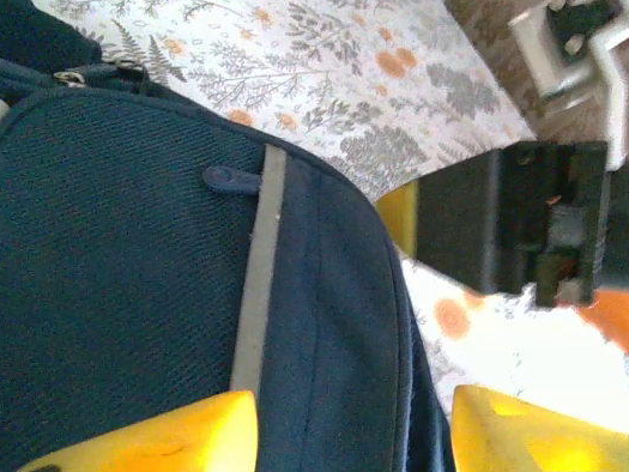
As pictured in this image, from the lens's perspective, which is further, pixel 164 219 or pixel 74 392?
pixel 164 219

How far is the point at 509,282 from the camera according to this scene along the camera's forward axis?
185 millimetres

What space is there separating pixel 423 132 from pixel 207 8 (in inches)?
9.64

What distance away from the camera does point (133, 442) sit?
0.073 m

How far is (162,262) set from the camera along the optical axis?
176mm

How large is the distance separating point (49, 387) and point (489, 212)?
0.532 feet

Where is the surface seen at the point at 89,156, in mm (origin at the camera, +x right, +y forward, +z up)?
(-86, 184, 30)

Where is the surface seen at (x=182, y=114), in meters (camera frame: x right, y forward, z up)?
(-0.058, 0.210, 0.053)

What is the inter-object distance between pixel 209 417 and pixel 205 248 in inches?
4.37

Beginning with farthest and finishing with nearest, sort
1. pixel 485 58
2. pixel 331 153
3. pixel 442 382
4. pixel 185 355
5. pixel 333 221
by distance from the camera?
pixel 485 58 → pixel 331 153 → pixel 442 382 → pixel 333 221 → pixel 185 355

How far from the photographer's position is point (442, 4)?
27.03 inches

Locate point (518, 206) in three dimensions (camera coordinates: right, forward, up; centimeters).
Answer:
(8.1, 18.0, 1.2)

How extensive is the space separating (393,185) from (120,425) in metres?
0.337

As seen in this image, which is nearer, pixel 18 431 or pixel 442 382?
pixel 18 431

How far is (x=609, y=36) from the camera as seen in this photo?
17.3 cm

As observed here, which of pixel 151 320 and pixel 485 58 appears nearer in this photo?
pixel 151 320

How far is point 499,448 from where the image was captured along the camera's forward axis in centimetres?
6.5

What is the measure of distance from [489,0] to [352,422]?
73.6 cm

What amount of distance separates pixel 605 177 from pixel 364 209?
0.098 m

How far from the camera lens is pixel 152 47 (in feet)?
1.231

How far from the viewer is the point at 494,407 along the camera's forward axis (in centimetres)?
7.8

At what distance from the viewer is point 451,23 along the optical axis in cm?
67.1

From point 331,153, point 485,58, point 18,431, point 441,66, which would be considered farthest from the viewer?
point 485,58
